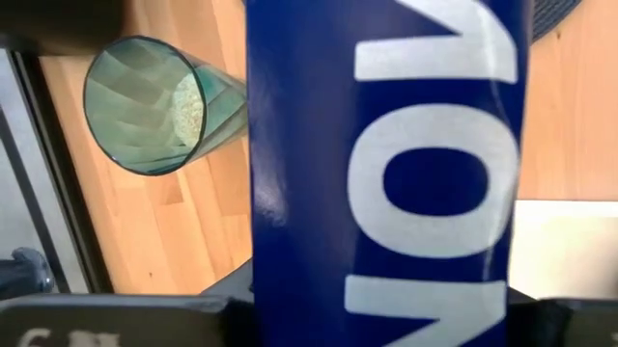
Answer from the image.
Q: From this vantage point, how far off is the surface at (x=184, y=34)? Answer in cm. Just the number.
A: 34.5
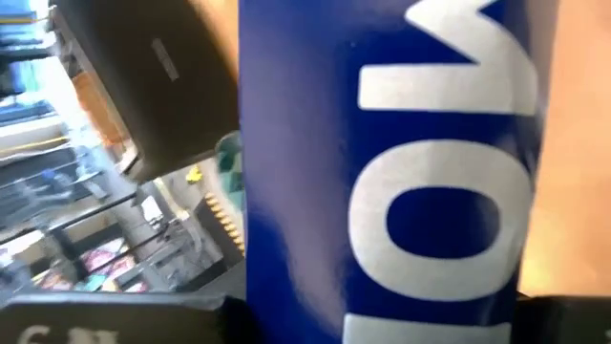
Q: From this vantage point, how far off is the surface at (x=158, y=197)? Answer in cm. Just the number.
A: 313.8
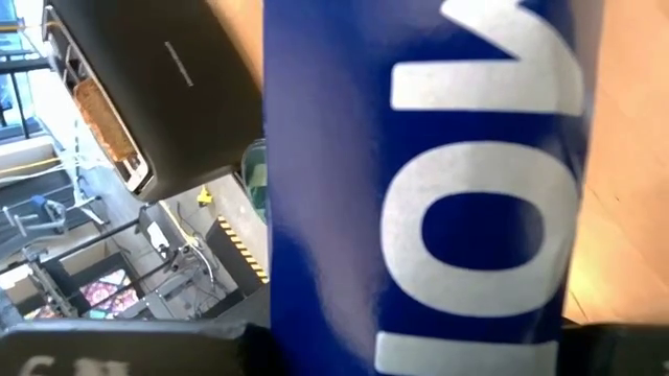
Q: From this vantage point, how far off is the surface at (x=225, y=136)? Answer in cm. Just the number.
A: 40.1
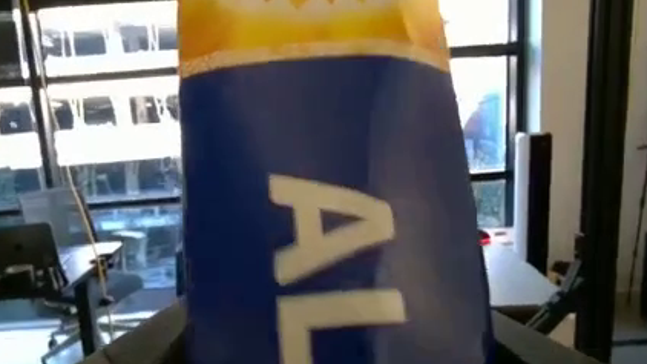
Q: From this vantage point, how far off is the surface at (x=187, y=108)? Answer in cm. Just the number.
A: 8.3
